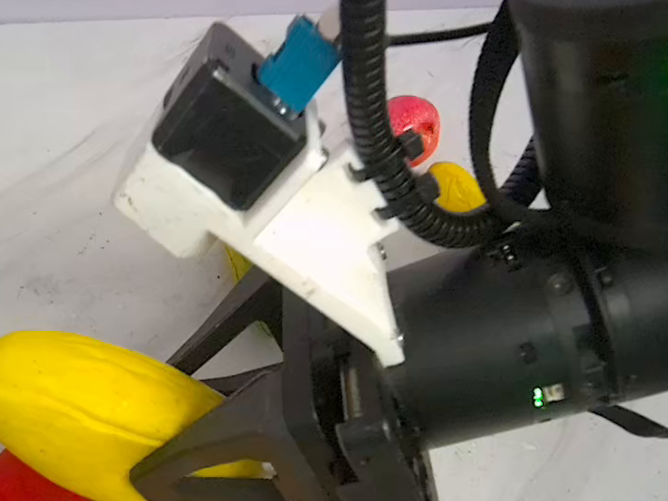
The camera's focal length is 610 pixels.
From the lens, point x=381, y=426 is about 16.1cm away.
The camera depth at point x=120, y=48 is 61.1cm.
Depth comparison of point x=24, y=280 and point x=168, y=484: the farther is point x=24, y=280.
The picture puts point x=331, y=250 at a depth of 16.5cm.
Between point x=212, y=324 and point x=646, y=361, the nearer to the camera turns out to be point x=646, y=361.
